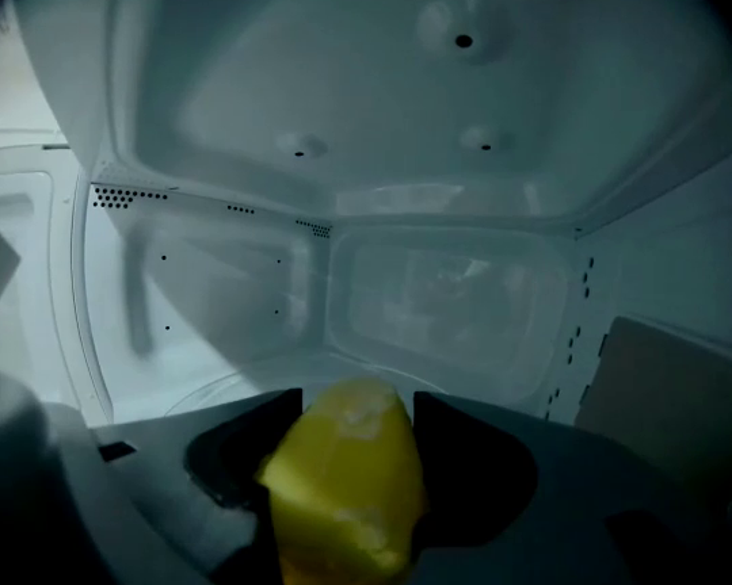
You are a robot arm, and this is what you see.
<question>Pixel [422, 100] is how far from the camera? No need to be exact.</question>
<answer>Depth: 0.07 m.</answer>
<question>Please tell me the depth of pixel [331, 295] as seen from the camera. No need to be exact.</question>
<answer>0.29 m from the camera.</answer>
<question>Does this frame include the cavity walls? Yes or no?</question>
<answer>yes</answer>
